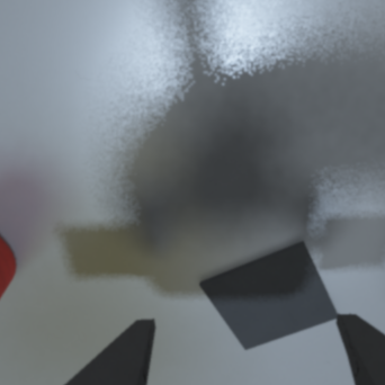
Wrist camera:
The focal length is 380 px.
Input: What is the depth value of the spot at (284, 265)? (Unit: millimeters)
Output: Approximately 162 mm.
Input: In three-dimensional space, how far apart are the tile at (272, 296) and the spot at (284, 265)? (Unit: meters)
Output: Approximately 0.019 m.
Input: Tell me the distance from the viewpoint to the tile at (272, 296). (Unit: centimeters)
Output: Approximately 17.1 cm.
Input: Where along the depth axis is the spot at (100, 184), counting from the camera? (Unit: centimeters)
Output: Approximately 14.9 cm.
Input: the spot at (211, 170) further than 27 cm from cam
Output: Nope.
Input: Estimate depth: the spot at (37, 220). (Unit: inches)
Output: Approximately 6.2 in.
